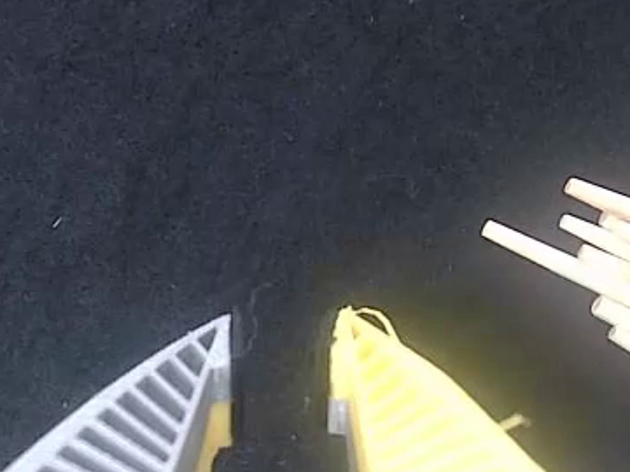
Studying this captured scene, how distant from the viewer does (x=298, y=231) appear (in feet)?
0.658

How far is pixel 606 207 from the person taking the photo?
0.205 m

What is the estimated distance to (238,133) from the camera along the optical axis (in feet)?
0.661

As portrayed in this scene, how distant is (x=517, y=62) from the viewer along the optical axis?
207mm

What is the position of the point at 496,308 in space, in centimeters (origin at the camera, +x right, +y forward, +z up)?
(4.6, 20.2, -1.8)

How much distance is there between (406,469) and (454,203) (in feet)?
0.368

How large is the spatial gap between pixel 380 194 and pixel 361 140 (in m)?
0.015

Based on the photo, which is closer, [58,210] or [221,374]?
[221,374]

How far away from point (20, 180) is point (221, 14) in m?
0.065

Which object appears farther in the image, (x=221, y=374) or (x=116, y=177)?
(x=116, y=177)

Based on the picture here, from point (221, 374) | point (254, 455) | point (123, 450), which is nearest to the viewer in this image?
point (123, 450)

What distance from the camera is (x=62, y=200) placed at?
0.197m

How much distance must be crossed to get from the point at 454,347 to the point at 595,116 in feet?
0.232

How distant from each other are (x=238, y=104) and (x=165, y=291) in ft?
0.166

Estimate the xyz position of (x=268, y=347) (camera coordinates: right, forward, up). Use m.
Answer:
(-0.012, 0.198, -0.028)

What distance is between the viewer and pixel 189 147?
7.90 inches

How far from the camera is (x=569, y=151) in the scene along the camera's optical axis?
20.6 centimetres

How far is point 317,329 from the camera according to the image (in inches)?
7.83

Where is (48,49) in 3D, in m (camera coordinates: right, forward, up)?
(-0.067, 0.200, 0.047)

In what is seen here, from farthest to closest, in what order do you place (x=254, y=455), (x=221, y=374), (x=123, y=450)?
(x=254, y=455), (x=221, y=374), (x=123, y=450)

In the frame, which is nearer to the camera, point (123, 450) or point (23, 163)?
point (123, 450)

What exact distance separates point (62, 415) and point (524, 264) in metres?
0.120

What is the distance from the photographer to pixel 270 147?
202mm
